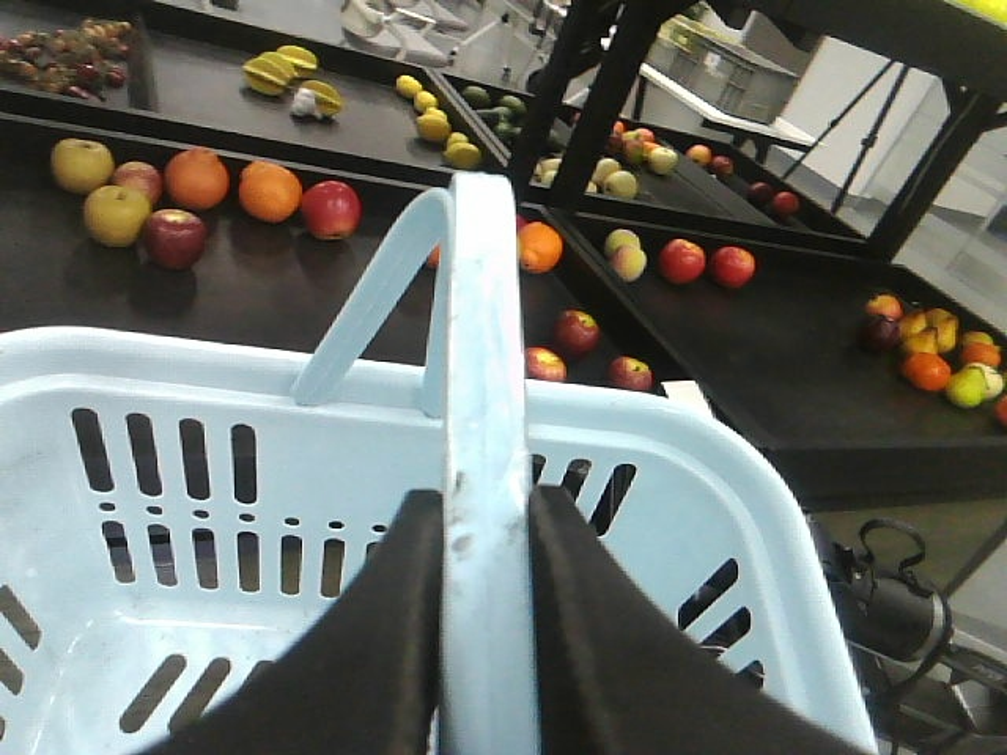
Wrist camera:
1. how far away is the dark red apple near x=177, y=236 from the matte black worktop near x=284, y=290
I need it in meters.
About 0.156 m, straight-line.
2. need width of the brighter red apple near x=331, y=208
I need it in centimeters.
The brighter red apple near x=331, y=208: about 9.3 cm.
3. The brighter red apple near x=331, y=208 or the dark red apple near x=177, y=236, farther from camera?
The brighter red apple is the more distant one.
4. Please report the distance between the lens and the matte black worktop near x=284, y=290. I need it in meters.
It's 1.096 m away.
